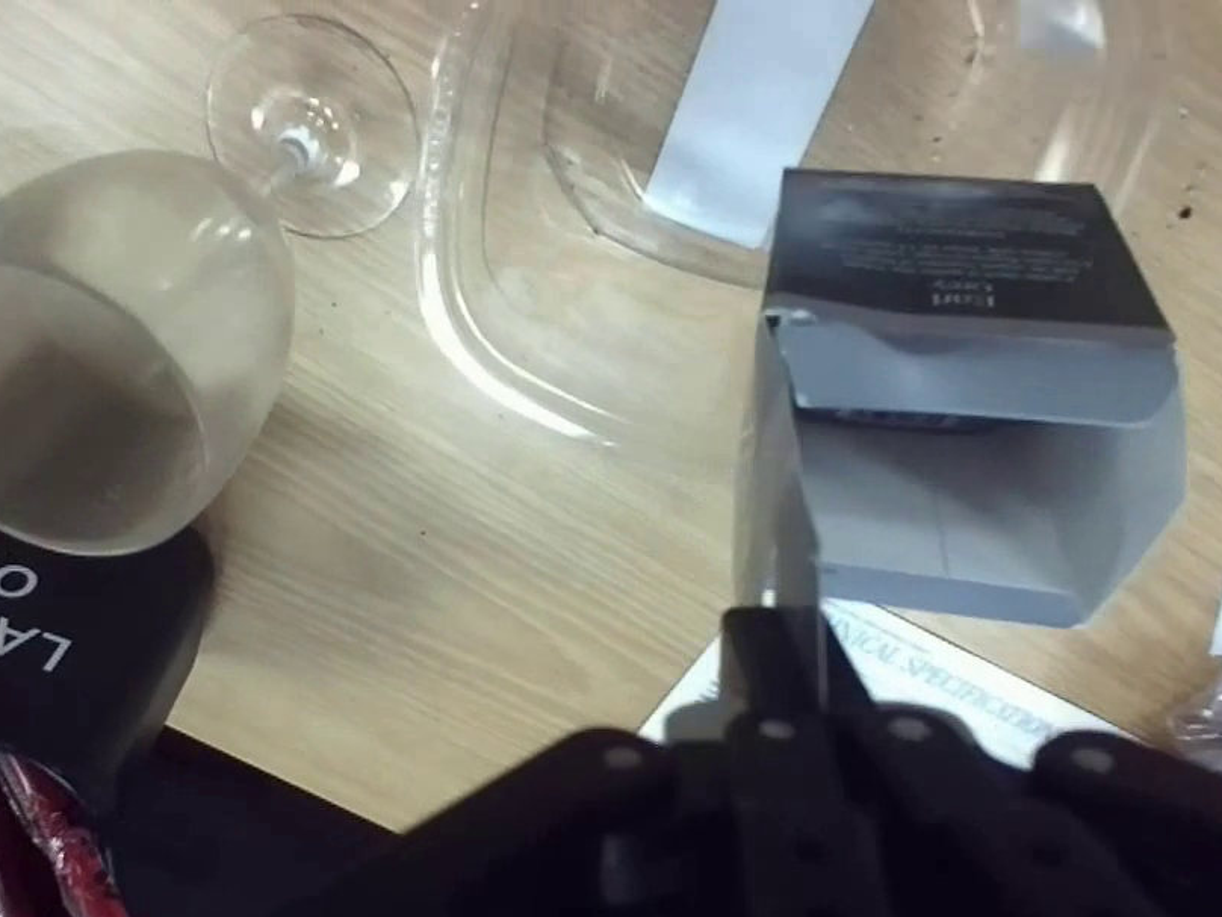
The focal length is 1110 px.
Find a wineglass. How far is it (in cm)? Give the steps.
Position in the image: (77, 342)
Edges: (69, 166), (272, 404)
Size in the image = sqrt((272 - 69)**2 + (404 - 166)**2) = 313 px
Actual size ~ 7.0 cm
Depth = focal length * actual size / size in the image = 1110 * 7.0 / 313 = 24.8 cm
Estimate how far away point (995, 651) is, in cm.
52.9
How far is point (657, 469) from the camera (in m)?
0.489
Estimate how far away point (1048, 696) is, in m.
0.542
